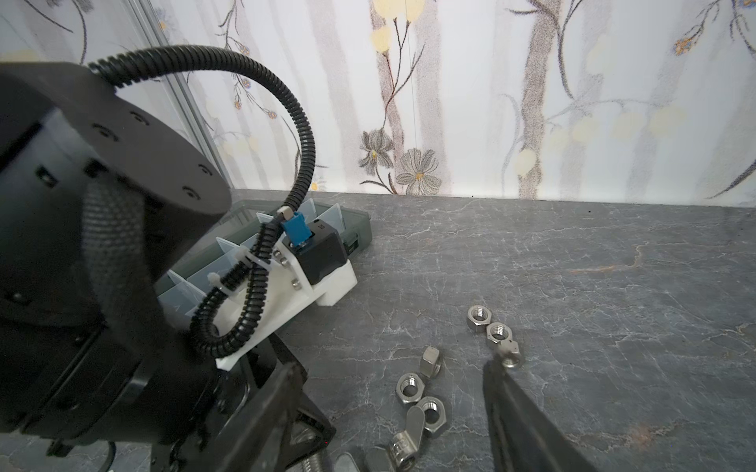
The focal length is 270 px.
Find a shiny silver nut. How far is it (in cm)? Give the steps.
Position in the image: (410, 387)
Edge pixels: (397, 396), (422, 381)
Apparent span = sqrt((422 - 397)^2 + (396 - 381)^2) = 29 px
Actual span ≈ 2.6 cm
Depth = focal length * actual span / apparent span = 270 * 2.6 / 29 = 24.2 cm
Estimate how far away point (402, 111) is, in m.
0.52
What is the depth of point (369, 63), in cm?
49.7
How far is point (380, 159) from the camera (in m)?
0.58
